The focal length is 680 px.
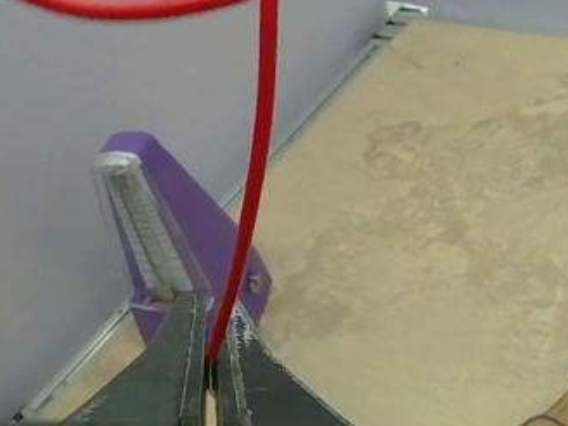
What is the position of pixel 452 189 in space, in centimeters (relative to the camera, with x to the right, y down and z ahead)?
(15.1, -2.1, 63.4)

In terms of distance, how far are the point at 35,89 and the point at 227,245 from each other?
21.0 cm

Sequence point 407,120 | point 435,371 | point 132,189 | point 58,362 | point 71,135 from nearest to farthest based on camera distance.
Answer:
point 132,189
point 435,371
point 71,135
point 58,362
point 407,120

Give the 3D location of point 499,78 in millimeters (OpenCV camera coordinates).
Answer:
(218, -137, 722)

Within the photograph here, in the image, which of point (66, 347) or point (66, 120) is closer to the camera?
point (66, 120)

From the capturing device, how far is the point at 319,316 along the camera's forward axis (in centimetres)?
58.0

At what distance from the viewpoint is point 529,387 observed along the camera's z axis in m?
0.488

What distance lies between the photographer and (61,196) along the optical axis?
611mm

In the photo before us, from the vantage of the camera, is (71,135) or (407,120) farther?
(407,120)

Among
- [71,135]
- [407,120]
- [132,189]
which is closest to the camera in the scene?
[132,189]

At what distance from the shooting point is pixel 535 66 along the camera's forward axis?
0.718m

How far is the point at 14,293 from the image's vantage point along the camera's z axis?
1.969 feet

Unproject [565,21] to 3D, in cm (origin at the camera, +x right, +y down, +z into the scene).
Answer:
(29.4, -20.1, 74.8)

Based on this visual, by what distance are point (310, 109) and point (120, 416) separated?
734 millimetres

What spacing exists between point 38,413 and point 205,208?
10.18 inches

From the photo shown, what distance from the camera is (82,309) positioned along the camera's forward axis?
66.5cm

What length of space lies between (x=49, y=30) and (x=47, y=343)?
0.296m

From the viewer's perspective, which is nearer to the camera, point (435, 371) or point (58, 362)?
point (435, 371)

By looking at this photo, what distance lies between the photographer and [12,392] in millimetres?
629

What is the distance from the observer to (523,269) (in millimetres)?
556

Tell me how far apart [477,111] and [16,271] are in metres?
0.469

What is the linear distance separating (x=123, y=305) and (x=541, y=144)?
0.433 meters

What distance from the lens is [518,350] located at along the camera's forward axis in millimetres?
509
